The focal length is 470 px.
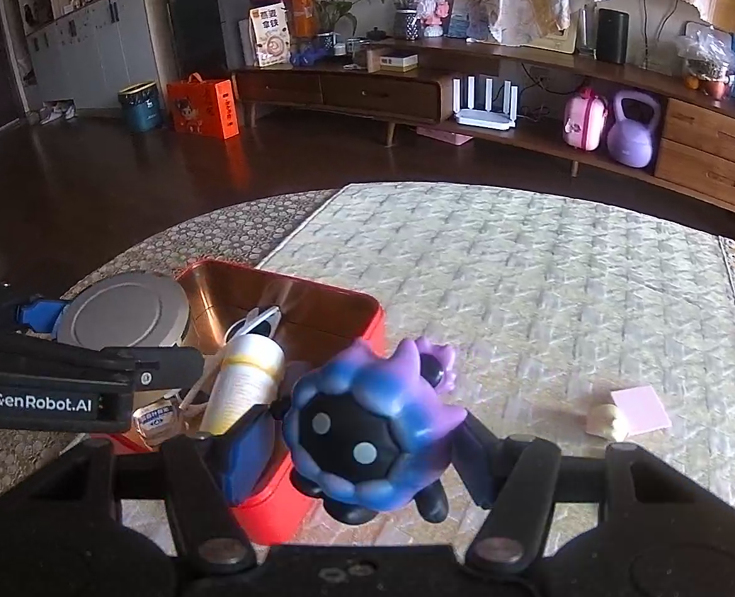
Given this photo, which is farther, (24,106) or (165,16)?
(24,106)

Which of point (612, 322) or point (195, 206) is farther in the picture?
point (195, 206)

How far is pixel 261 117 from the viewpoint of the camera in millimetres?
2441

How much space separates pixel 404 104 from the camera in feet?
5.883

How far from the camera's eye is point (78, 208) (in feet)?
6.182

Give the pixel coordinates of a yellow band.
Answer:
[252,363]

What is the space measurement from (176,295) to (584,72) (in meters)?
1.612

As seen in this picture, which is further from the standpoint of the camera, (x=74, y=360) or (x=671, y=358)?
(x=671, y=358)

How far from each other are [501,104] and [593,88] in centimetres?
40.8

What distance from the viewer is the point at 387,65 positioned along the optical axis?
177.0 centimetres

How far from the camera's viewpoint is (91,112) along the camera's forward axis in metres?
3.232

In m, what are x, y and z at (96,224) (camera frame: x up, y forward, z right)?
(0.318, 1.738, -1.145)

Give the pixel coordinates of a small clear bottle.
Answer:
(159, 419)

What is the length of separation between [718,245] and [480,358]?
0.401 m

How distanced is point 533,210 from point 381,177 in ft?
4.202

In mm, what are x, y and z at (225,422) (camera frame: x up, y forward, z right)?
(-77, 277, -89)

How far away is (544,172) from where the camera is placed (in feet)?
5.648

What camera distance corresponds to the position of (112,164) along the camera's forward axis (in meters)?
2.262

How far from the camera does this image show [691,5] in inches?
45.59
